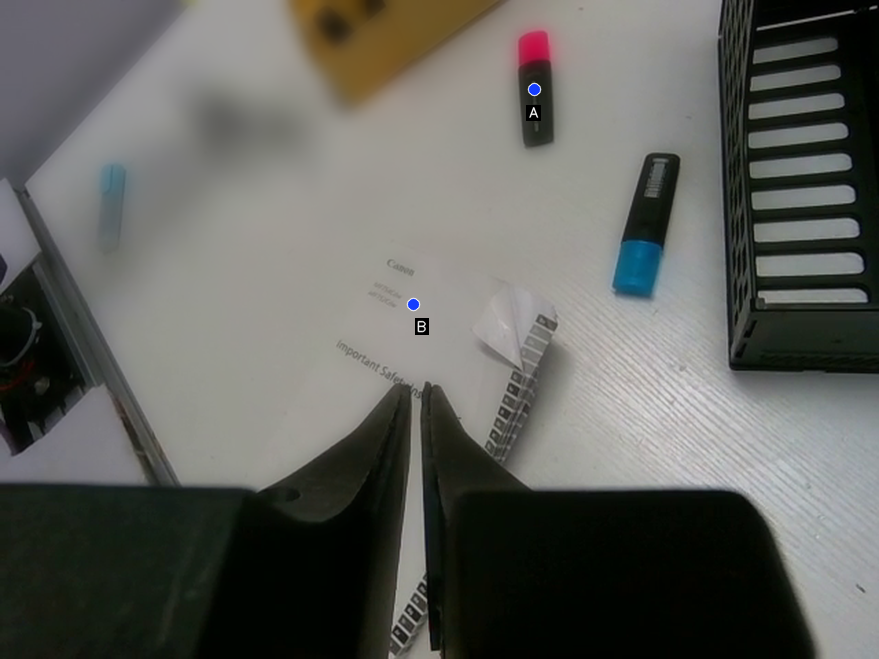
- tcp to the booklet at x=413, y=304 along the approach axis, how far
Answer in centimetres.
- Looks like 19.9 cm.
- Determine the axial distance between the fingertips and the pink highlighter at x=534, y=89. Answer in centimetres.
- 34.5 cm or so.
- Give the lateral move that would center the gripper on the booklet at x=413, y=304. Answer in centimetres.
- 1.5 cm left.
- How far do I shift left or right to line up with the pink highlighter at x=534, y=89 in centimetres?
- 8.0 cm right to line up with the pink highlighter at x=534, y=89.
